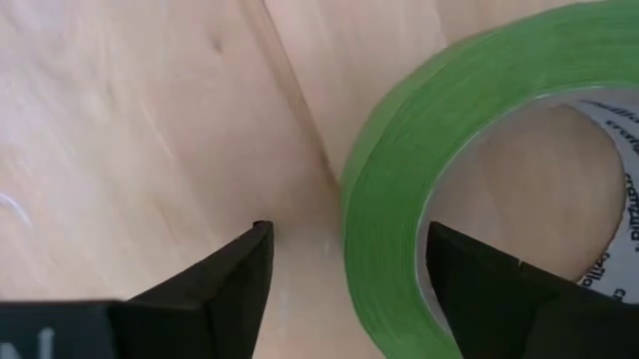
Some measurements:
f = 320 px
### What is the depth value of the point at (428, 19)? In inches, please. Roughly is fine. Leave out the unit.
4

### Depth of the point at (174, 43) from the viewer? In inches, please. Roughly is fine. Leave out the unit.
4

### Where along the depth axis is the point at (345, 150), counting from the camera? In inches, please. Roughly is fine. Leave out the unit.
4

### Any idea how far the point at (428, 19) is from the point at (542, 292)? In inches, please. Roughly is fine. Leave out the unit.
3

### Camera distance of the point at (464, 199)? In inches, please. Roughly is fine. Leave out the unit.
4

### Of the two, the point at (542, 292) and the point at (193, 235), which one is farther back?
point at (193, 235)

